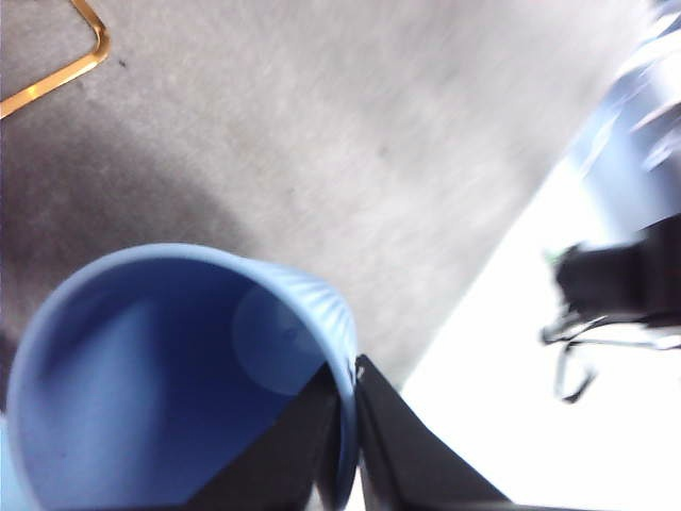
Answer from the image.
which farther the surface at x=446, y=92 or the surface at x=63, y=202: surface at x=446, y=92
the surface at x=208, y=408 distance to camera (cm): 15
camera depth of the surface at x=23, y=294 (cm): 22
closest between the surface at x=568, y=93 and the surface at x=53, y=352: surface at x=53, y=352
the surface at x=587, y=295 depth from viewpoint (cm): 40
